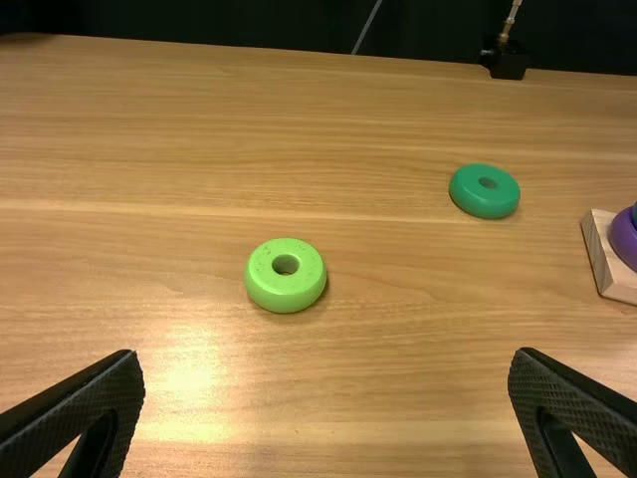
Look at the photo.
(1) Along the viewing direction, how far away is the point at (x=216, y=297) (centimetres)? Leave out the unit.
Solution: 24.7
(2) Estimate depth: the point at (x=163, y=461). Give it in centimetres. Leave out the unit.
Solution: 17.9
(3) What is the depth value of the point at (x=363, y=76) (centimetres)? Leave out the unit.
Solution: 51.1
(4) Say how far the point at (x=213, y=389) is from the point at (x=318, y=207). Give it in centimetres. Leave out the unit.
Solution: 16.2
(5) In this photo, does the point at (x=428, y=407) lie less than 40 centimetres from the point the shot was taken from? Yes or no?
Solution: Yes
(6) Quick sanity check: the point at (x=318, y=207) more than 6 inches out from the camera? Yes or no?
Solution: Yes
